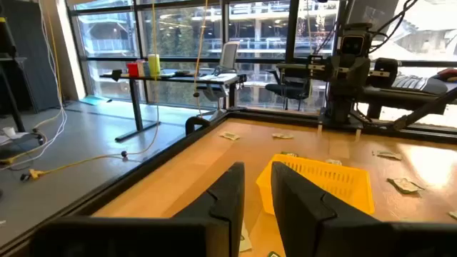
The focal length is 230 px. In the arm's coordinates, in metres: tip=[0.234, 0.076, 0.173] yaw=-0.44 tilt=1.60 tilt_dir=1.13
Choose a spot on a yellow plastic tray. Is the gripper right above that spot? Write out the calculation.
Yellow plastic tray: at (343, 180)
Where the gripper would land: below the picture
Offset right in the picture ≈ 0.181 m
Offset up in the picture ≈ 0.239 m
Picture right, in the arm's axes = (cos(yaw), sin(yaw)) = (cos(-0.44), sin(-0.44)) = (0.905, -0.426)
Picture up, in the arm's axes = (-sin(yaw), cos(yaw)) = (0.426, 0.905)
Move = offset right * picture right + offset up * picture up = 0.181 * (0.905, -0.426) + 0.239 * (0.426, 0.905) = (0.266, 0.139) m
New position = tip + move = (0.234, 0.076) + (0.266, 0.139) = (0.500, 0.215) m
Length of the move = sqrt(0.266^2 + 0.139^2) = 0.300 m
Lined up (within 0.02 m)? 0.300 >= 0.02, so no
